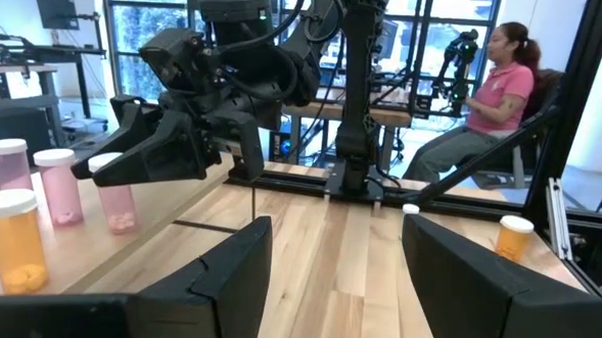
Query: The pink bottle @ [54, 159]: still ahead of the fingertips after they advance 0.2 metres in the direction they face?
Result: no
Query: from the fingertips, is the white cap @ [7, 203] under 0.3 metres away
Result: yes
Query: gripper to the pink bottle @ [54, 159]: go left or go right? Reply in plain English.
Result: Looks like left.
